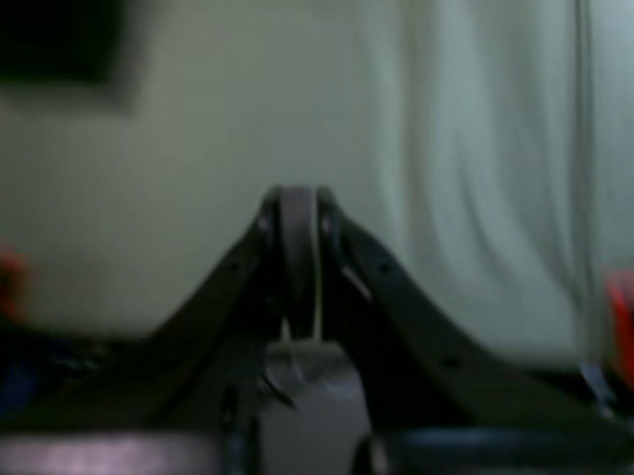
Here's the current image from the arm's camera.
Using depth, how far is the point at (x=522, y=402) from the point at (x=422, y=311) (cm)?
Approx. 2.2 centimetres.
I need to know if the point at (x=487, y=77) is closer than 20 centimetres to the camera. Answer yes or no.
No.
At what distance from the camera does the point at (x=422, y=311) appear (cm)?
Approx. 6.8 centimetres.
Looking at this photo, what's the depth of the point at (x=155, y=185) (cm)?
Approx. 21.7 centimetres.
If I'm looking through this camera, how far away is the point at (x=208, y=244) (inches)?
Approx. 8.5 inches.
